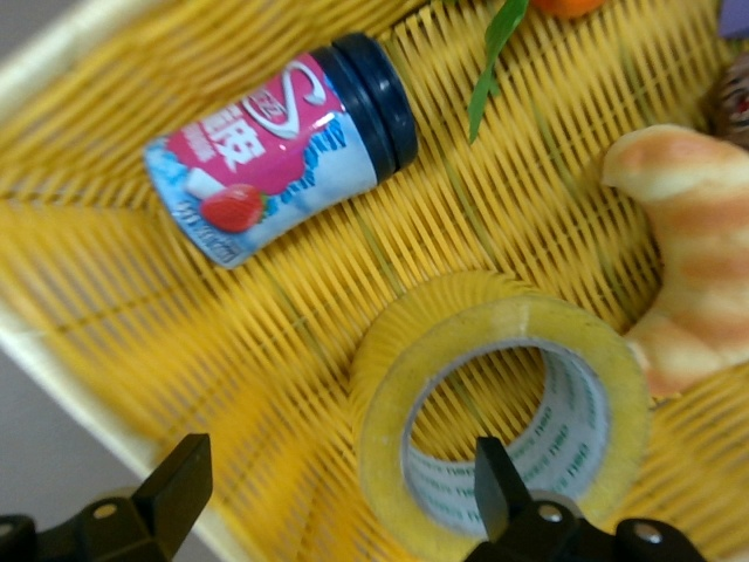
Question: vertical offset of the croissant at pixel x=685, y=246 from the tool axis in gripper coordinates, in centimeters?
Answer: up by 7.2

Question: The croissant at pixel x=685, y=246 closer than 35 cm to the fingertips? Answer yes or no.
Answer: yes

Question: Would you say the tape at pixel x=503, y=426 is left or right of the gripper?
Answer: right

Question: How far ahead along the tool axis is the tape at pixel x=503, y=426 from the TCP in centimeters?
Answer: 5.4

